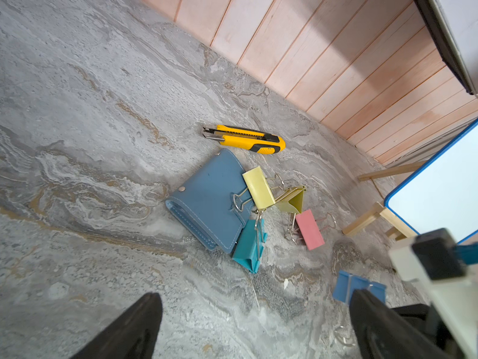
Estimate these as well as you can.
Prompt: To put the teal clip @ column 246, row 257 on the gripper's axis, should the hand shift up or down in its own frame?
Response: Move the gripper down.

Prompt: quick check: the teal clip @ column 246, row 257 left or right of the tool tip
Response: The teal clip @ column 246, row 257? left.

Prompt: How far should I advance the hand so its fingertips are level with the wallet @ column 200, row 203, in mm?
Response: 108mm from the fingertips.

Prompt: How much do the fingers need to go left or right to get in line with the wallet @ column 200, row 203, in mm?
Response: Looks like 56mm left.

